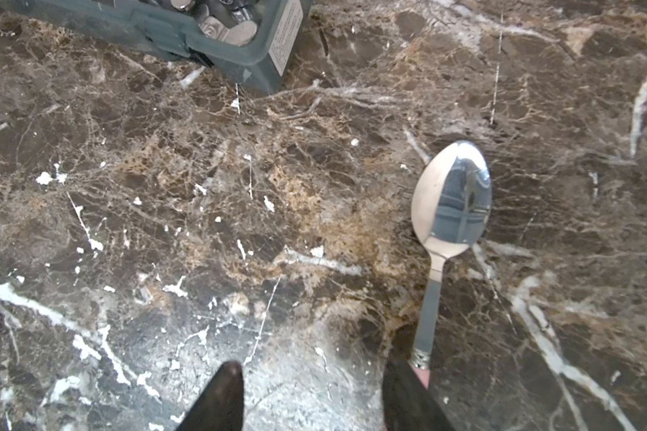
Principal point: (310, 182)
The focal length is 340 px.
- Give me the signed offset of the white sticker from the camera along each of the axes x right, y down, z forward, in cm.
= (-1.1, -7.7, 17.3)
